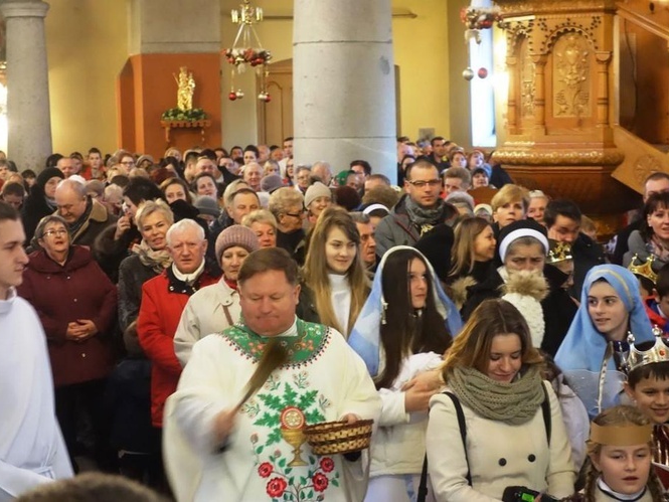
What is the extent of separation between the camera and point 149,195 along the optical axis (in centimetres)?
1003

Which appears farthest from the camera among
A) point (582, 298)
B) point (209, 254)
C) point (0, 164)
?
point (0, 164)

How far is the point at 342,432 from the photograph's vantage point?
14.2 ft

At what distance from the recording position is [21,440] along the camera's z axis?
14.9 feet

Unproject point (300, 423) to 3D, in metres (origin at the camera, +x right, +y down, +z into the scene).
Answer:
(-0.11, 0.56, 4.54)

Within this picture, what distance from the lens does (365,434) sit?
439 cm

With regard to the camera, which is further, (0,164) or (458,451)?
(0,164)

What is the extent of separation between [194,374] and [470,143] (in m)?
25.1

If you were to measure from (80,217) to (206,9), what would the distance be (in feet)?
59.8

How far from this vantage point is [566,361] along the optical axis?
587 cm

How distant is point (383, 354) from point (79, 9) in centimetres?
2604

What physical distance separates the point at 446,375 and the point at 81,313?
3648 mm

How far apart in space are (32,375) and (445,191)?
295 inches

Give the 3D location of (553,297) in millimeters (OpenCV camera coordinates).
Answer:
(1083, 228, 6920)

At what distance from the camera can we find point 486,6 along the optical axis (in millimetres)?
16452

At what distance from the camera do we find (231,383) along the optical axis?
4.61 metres

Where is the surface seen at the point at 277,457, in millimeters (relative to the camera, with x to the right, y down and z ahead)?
(-185, 665, 4529)

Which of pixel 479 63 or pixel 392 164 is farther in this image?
pixel 479 63

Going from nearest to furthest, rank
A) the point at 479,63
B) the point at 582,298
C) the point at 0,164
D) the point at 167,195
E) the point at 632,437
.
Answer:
the point at 632,437 < the point at 582,298 < the point at 167,195 < the point at 0,164 < the point at 479,63

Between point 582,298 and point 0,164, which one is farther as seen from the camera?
point 0,164

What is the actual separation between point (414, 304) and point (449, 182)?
5.88 metres

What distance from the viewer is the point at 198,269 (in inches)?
293

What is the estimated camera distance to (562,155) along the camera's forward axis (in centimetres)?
958
